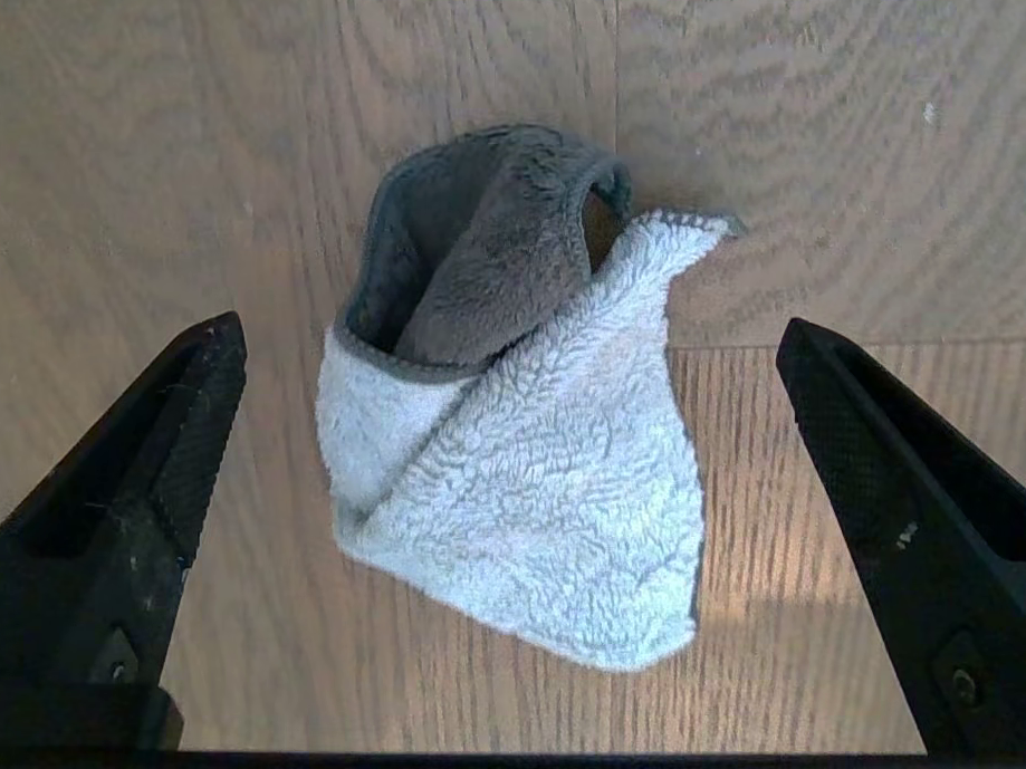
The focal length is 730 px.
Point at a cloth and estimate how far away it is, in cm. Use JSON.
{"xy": [520, 480], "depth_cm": 19.1}
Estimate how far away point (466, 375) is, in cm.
17.5
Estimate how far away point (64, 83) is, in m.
0.214
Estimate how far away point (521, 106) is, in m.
0.204
